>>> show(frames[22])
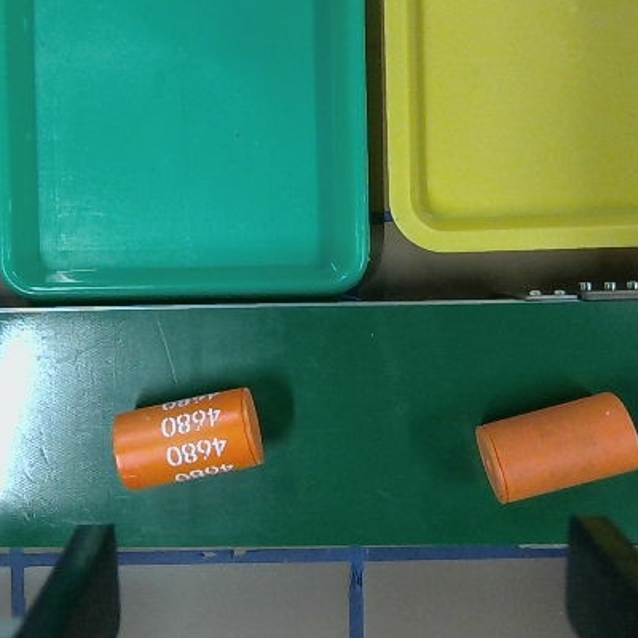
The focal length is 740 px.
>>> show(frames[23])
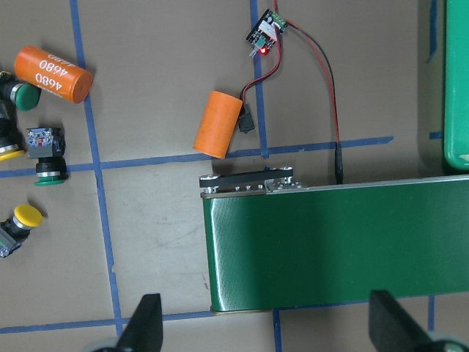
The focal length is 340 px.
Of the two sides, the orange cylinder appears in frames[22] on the right.
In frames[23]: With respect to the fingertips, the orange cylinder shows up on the left side of the frame.
